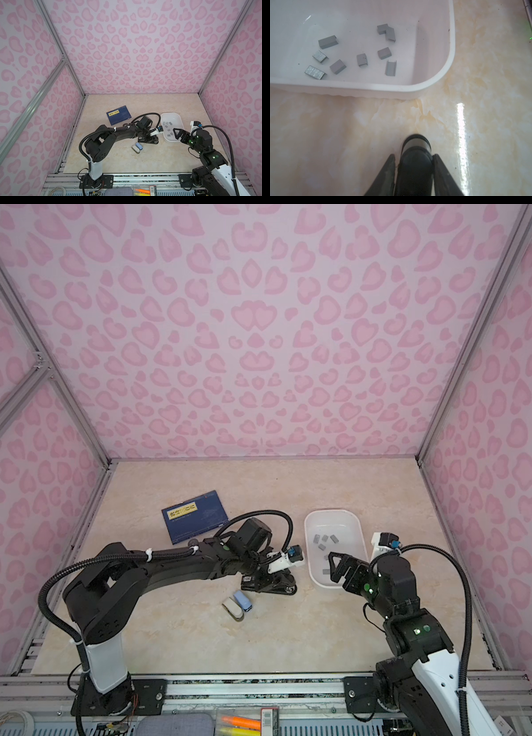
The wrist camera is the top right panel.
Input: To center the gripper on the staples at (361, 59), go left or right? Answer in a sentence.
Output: In the photo, the staples at (361, 59) are found to the left of the gripper.
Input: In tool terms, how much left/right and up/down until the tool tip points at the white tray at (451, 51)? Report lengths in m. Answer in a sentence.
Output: For the TCP to aim directly at the white tray at (451, 51), the required in-plane correction is 0.038 m to the right and 0.078 m up.
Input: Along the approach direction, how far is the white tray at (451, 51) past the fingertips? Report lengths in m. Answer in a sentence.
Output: Depth-wise, along the approach, the white tray at (451, 51) lies in front of the fingers by 0.053 m.
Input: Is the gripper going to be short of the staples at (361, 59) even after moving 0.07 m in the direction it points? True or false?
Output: true
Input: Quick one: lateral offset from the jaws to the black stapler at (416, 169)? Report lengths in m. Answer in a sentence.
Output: Relative to the jaws, the side-to-side position of the black stapler at (416, 169) is 0.003 m to the right.
